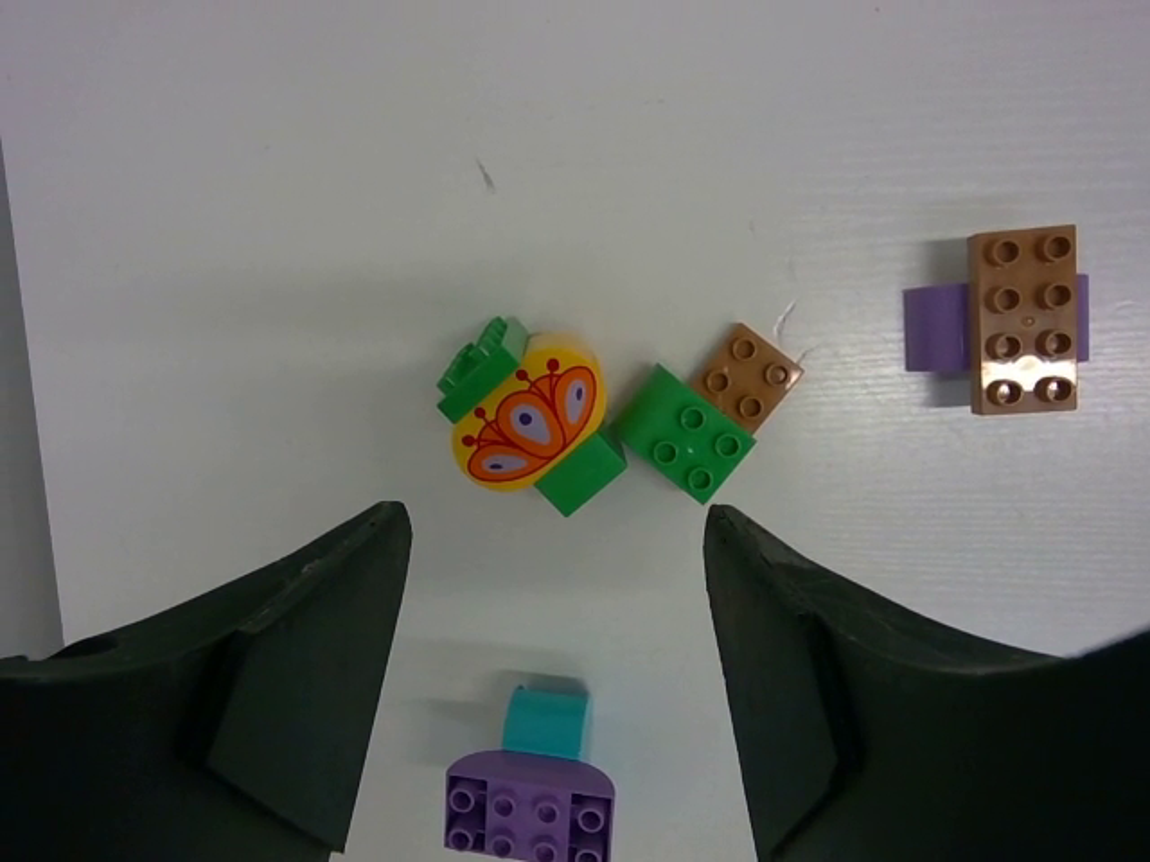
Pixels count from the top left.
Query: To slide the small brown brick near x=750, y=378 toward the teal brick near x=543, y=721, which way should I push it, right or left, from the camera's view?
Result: Left.
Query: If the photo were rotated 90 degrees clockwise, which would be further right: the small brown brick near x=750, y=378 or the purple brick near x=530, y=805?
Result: The small brown brick.
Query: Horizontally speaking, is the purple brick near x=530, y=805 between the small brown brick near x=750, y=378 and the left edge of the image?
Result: Yes.
